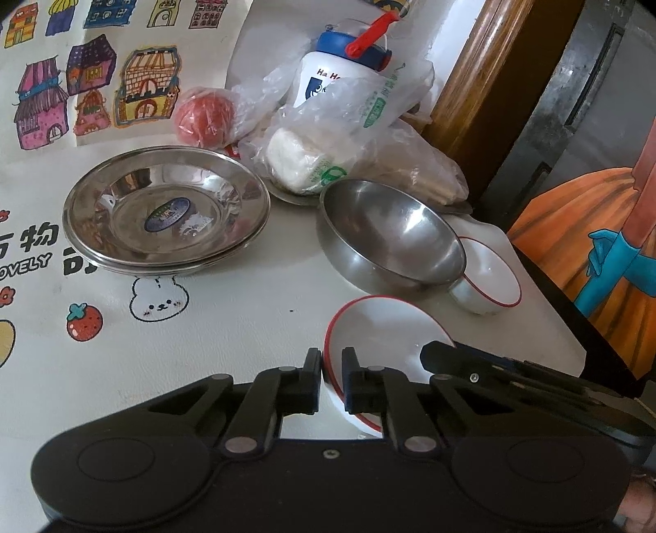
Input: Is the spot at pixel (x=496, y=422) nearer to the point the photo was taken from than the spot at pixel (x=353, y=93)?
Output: yes
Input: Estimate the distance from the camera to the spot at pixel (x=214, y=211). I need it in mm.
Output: 239
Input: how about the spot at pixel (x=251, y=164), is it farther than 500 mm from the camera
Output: no
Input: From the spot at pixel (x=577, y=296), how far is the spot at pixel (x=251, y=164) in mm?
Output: 774
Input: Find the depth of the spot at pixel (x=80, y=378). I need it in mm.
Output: 124
